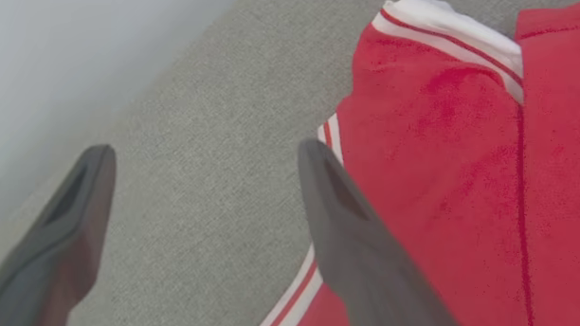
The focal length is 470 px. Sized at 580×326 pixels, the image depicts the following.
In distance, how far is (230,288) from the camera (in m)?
0.294

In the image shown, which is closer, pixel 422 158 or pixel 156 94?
pixel 422 158

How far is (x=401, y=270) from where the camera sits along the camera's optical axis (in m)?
0.075

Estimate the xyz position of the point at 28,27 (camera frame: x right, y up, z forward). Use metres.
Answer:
(-0.242, 0.126, 0.393)

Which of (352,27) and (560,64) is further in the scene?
(352,27)

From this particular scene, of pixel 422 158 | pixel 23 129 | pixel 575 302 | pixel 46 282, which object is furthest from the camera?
pixel 23 129

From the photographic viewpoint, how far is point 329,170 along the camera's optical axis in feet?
0.309

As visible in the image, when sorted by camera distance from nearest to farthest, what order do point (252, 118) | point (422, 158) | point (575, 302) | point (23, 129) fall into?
point (575, 302) < point (422, 158) < point (252, 118) < point (23, 129)

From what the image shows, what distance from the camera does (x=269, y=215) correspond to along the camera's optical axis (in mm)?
302

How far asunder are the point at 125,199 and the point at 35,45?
0.649ft

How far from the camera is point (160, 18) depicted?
48.2cm

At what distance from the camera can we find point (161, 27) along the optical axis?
493mm

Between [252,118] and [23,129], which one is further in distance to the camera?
[23,129]

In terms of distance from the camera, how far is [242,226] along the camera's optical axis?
305mm

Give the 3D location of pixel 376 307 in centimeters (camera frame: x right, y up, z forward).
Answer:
(1.3, -2.1, 7.2)

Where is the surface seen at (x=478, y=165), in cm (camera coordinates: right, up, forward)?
(9.8, 0.0, 25.8)

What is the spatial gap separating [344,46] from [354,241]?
0.268m

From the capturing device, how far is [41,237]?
0.250ft

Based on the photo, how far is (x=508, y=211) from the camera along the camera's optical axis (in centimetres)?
24.7

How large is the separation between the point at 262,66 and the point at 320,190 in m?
0.270

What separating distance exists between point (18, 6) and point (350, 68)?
0.968 ft

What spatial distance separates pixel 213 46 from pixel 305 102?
0.104m

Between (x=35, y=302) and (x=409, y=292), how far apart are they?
0.183 feet
